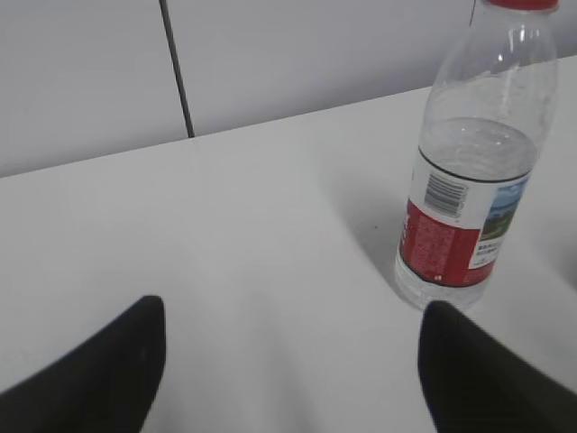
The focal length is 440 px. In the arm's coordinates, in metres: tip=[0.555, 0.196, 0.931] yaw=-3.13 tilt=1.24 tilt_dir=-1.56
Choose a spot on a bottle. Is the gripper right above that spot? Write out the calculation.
Bottle: pixel (489, 108)
Where the gripper would land: below the picture
Error right in the picture: about 0.093 m
Error up in the picture: about 0.127 m
Picture right, in the arm's axes = (cos(yaw), sin(yaw)) = (cos(-3.13), sin(-3.13)) = (-1.000, -0.012)
Picture up, in the arm's axes = (-sin(yaw), cos(yaw)) = (0.012, -1.000)
Move = error right * picture right + error up * picture up = 0.093 * (-1.000, -0.012) + 0.127 * (0.012, -1.000) = (-0.091, -0.128) m
Goal = tip + move = (0.555, 0.196) + (-0.091, -0.128) = (0.464, 0.068) m
Distance to move = sqrt((-0.091)^2 + (-0.128)^2) = 0.157 m
Lined up (within 0.02 m)? 0.157 >= 0.02, so no
